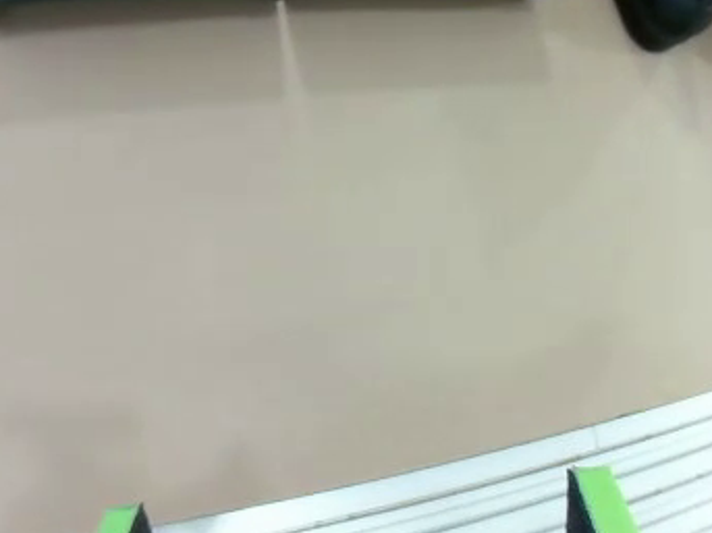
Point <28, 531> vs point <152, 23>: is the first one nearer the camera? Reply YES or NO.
YES
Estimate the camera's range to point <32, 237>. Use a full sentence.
From the viewpoint of this photo, point <32, 237> is 475 mm away.
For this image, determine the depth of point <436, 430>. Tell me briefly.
The scene depth at point <436, 430> is 528 mm.
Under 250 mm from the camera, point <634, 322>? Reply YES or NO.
NO
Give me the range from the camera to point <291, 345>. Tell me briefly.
By my estimate, point <291, 345> is 510 mm from the camera.
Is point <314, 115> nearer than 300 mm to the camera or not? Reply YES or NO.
NO
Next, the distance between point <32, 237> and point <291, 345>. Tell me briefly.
The estimated distance from point <291, 345> to point <32, 237> is 192 mm.
